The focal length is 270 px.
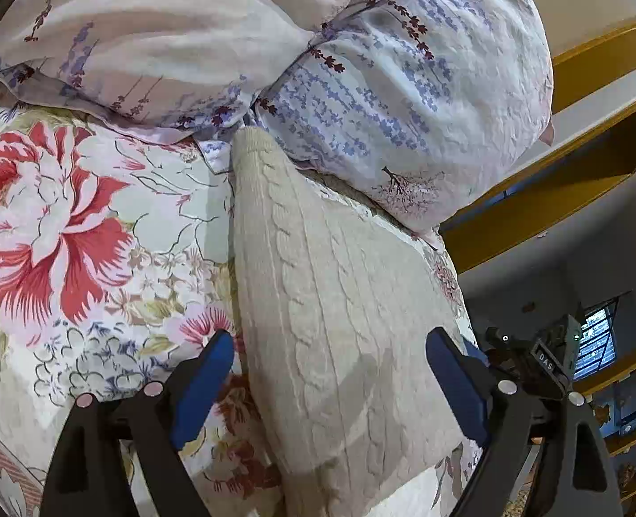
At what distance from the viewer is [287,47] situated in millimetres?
151

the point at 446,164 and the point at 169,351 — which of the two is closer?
the point at 169,351

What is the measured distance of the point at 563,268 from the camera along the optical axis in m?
2.730

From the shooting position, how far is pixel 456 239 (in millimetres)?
1584

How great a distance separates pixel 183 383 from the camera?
0.242ft

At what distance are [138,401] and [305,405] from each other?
0.065 metres

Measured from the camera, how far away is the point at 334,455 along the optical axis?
93 millimetres

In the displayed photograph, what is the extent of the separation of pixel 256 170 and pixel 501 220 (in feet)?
5.556

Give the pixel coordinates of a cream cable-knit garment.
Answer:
[332, 326]

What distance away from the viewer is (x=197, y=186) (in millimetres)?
155

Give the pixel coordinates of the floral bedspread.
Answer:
(88, 246)

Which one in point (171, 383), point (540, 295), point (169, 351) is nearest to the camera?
point (171, 383)

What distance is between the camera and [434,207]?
37.2cm

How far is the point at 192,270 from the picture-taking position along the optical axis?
13.2 cm

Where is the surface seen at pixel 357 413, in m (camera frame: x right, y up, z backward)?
(0.017, -0.070, -0.109)

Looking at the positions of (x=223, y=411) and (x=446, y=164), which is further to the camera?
(x=446, y=164)

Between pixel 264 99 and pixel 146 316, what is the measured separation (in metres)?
0.199

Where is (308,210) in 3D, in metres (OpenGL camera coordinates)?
(-0.006, 0.027, -0.155)

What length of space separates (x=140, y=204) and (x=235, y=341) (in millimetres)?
89
